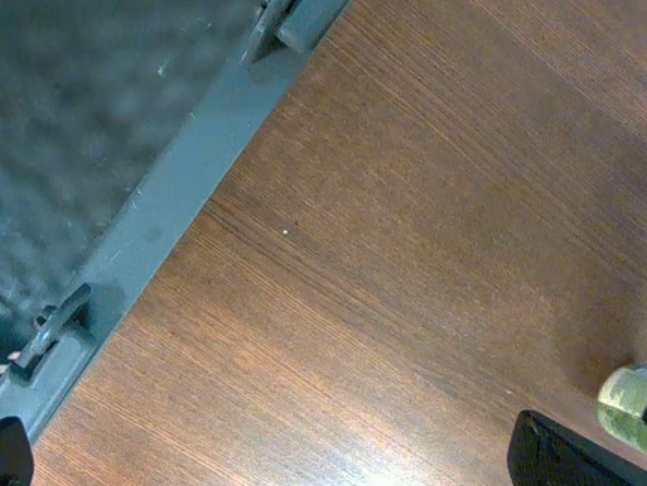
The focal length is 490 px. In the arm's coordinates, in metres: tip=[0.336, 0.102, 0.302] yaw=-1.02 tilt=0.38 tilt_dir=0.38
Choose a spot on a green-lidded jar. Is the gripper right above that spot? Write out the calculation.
Green-lidded jar: at (640, 386)
Going straight down, the gripper lands at: (247, 280)
Offset right in the image ~ 0.323 m
Offset up in the image ~ -0.083 m
Image right, in the arm's axes = (cos(yaw), sin(yaw)) = (cos(-1.02), sin(-1.02)) = (0.523, -0.852)
Image up, in the arm's axes = (-sin(yaw), cos(yaw)) = (0.852, 0.523)
Move = offset right * image right + offset up * image up = 0.323 * (0.523, -0.852) + (-0.083) * (0.852, 0.523) = (0.098, -0.319) m
Goal = tip + move = (0.336, 0.102) + (0.098, -0.319) = (0.434, -0.217) m
Length of the move = sqrt(0.098**2 + (-0.319)**2) = 0.334 m
Lined up (within 0.02 m)? 0.334 >= 0.02, so no
